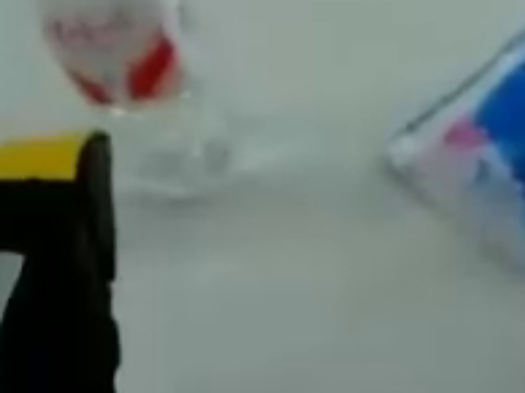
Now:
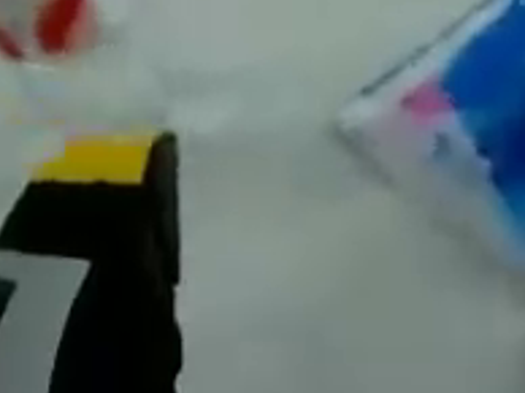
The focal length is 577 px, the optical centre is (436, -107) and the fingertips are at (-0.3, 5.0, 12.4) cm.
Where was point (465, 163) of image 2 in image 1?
[502, 186]
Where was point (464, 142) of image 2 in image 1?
[501, 168]
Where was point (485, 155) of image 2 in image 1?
[519, 179]
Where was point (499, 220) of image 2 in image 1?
out of view
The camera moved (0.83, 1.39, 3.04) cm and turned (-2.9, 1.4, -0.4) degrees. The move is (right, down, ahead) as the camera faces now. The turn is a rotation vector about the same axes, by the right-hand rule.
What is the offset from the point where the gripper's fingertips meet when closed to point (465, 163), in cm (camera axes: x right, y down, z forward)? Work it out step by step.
Same point in image 1: (502, 186)
Lens distortion: too large to triangulate
Estimated depth ≈ 14.9 cm
Right of the camera ≈ 0.8 cm
Down from the camera ≈ 7.5 cm
From the fingertips = (right, down, depth) - fingertips = (0.8, 7.5, 14.9) - (-0.3, 5.0, 12.4) = (1.1, 2.5, 2.5) cm
Between the fingers? no
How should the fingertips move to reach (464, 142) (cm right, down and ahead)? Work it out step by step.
Same point in image 1: (501, 168)
Lens distortion: too large to triangulate
Estimated depth ≈ 14.6 cm
Right of the camera ≈ 0.8 cm
Down from the camera ≈ 6.7 cm
From the fingertips = (right, down, depth) - fingertips = (0.8, 6.7, 14.6) - (-0.3, 5.0, 12.4) = (1.1, 1.7, 2.2) cm
Between the fingers? no
